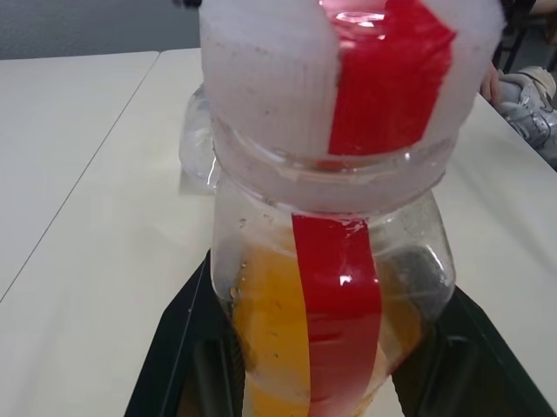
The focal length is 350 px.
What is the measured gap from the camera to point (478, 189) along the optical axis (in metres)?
0.26

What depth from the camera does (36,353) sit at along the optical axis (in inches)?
7.18

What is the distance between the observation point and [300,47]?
0.07m

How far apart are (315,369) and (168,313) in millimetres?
29

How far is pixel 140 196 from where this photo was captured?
275 mm

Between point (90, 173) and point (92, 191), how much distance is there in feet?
0.09

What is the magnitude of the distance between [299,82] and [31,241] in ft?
0.88

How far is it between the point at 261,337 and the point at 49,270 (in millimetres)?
224

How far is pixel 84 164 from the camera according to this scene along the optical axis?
0.32m

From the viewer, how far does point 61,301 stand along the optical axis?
0.677 feet

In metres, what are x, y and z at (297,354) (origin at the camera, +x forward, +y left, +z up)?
(0.061, -0.003, -0.026)

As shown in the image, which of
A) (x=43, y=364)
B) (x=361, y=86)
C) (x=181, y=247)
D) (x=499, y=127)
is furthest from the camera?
(x=499, y=127)

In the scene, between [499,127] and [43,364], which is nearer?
[43,364]

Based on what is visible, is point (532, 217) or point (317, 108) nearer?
point (317, 108)

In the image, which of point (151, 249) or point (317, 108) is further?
point (151, 249)

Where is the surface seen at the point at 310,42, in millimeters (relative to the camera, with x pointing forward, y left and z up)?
(72, -6, 35)

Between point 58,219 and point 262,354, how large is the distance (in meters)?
0.26

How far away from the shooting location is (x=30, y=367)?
0.18 meters

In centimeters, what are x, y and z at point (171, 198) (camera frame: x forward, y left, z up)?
(27.1, 8.6, 0.7)

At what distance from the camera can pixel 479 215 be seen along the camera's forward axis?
23.8cm

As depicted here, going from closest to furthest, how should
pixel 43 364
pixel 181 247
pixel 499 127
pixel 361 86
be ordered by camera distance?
pixel 361 86 < pixel 43 364 < pixel 181 247 < pixel 499 127

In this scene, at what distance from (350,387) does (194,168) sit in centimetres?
22.7

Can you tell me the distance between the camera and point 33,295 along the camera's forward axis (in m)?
0.21
